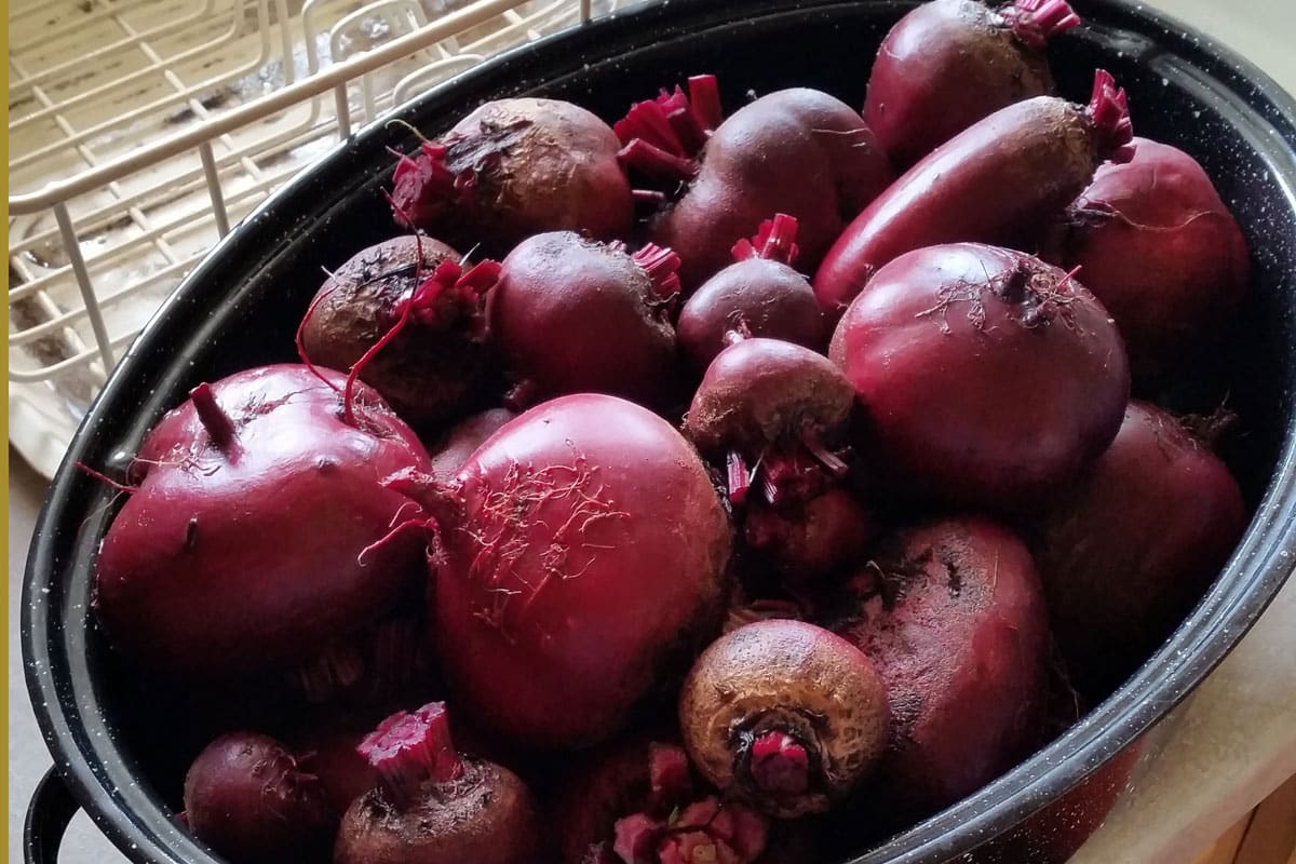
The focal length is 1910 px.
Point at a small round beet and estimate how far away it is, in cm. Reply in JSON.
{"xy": [983, 374], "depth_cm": 59.1}
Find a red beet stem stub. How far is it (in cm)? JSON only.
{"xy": [413, 752], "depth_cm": 54.6}
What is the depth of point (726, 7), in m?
0.766
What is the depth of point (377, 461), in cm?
58.9
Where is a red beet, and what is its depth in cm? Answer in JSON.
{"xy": [576, 567], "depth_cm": 56.1}
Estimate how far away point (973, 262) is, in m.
0.608
